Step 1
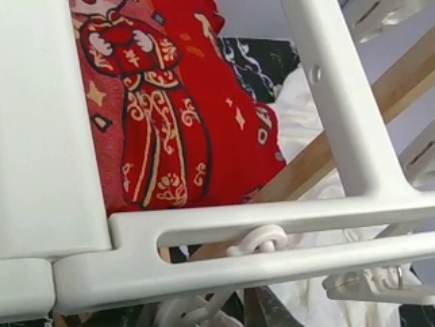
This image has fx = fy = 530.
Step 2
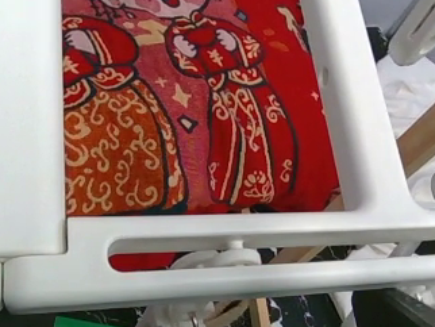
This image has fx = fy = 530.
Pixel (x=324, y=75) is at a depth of 153 mm.
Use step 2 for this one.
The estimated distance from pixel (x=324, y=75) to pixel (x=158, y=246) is 71 mm.
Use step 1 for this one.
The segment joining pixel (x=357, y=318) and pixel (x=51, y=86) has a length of 663 mm.
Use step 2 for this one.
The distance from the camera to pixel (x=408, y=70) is 878 mm.
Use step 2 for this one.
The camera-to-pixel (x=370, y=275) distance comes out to 121 mm.
